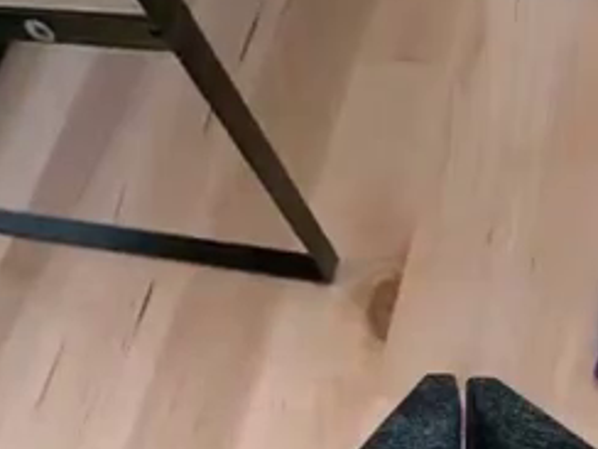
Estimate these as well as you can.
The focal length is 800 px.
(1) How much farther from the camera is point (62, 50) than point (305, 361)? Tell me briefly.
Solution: Estimated 11 centimeters.
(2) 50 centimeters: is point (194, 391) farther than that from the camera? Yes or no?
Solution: no
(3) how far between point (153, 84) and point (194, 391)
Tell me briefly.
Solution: Around 15 centimeters.
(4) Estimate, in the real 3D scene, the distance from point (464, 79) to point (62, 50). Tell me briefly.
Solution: 20 centimeters or so.
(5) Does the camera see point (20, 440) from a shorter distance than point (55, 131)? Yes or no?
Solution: yes
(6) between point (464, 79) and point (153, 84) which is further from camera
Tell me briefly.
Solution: point (153, 84)
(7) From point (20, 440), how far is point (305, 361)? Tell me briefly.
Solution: ~12 centimeters
